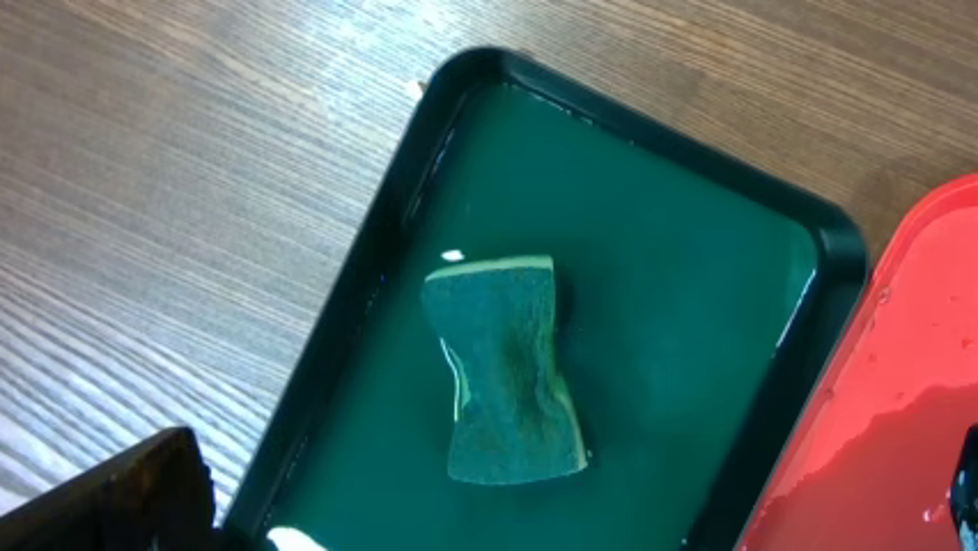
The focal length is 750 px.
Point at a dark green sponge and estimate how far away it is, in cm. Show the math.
Pixel: (487, 301)
Opposite edges: (487, 262), (520, 482)
Apparent size = sqrt((520 - 487)^2 + (482 - 262)^2) = 222 px
True size ≈ 8.8 cm
Distance from the camera = focal length * true size / apparent size = 750 * 8.8 / 222 = 29.7 cm
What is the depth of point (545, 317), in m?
0.30
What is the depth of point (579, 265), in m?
0.33
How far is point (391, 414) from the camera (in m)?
0.33
